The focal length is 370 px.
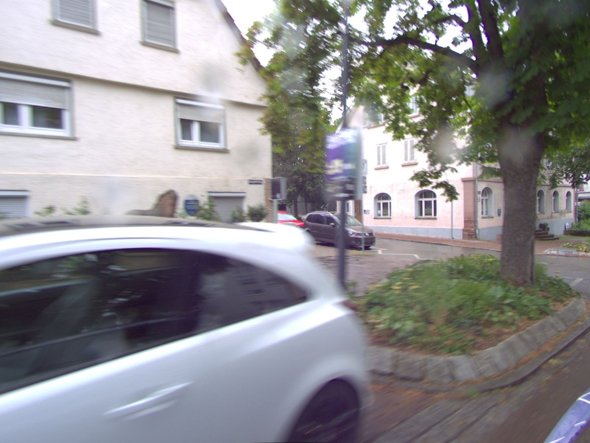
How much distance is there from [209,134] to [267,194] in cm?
263

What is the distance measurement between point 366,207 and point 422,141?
1635 cm

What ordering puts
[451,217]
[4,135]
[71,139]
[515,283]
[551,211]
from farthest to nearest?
[551,211]
[451,217]
[71,139]
[4,135]
[515,283]

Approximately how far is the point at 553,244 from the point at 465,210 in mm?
4576

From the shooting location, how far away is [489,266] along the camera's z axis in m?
8.37

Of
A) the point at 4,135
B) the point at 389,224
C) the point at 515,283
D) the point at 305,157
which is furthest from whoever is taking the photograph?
the point at 305,157

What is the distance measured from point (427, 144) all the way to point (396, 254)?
610 cm

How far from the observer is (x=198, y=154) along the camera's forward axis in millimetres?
11062

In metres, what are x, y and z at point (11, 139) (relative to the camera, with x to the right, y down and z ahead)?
(-6.61, -1.84, 8.53)

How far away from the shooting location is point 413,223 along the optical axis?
2333 centimetres

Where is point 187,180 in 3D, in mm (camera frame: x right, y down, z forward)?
(-3172, -1155, 10786)

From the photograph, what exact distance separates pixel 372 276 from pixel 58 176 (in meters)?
8.02

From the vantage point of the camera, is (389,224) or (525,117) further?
(389,224)

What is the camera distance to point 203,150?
1113 centimetres

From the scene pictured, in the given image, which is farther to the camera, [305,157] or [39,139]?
[305,157]

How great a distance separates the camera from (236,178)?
38.2 feet

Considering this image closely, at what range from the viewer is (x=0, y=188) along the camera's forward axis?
8384 millimetres

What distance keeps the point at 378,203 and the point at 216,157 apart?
16.8 meters

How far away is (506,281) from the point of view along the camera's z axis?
21.4ft

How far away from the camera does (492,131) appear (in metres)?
7.08

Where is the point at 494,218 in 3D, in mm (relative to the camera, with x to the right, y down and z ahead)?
(11805, -158, 21611)

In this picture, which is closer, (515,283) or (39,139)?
(515,283)

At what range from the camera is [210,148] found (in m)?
11.2
